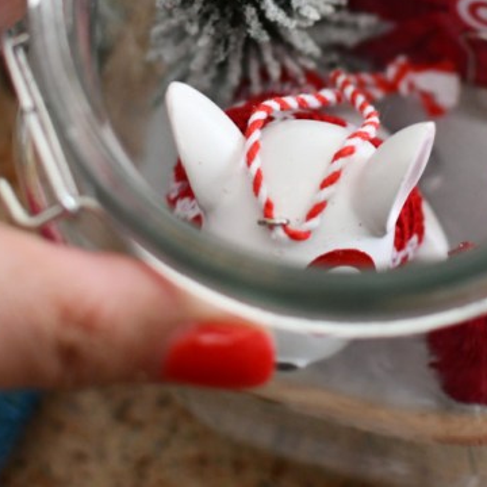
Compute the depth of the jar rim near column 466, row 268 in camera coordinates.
298 mm.
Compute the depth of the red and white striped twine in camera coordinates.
336 mm.
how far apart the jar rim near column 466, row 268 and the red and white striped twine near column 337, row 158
46 mm.
